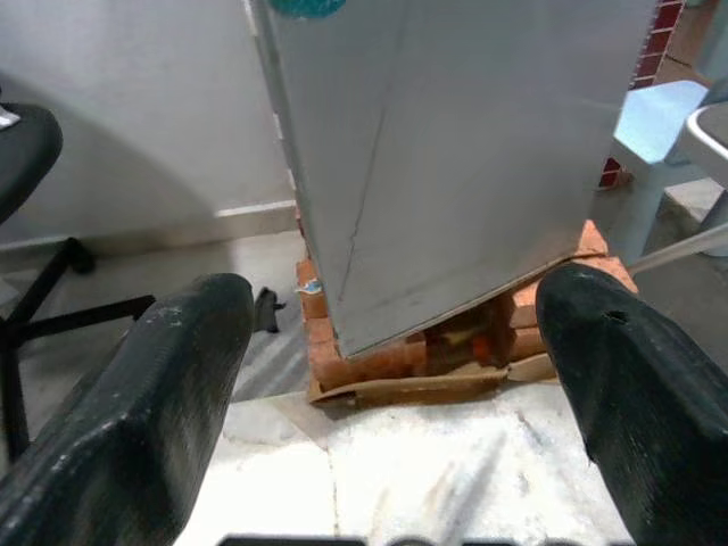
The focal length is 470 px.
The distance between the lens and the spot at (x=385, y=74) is 40.3 centimetres.
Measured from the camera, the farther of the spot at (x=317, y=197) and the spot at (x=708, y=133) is the spot at (x=708, y=133).
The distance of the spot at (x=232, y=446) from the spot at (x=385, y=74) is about 71.4 centimetres.
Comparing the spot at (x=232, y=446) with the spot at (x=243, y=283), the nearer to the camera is the spot at (x=243, y=283).
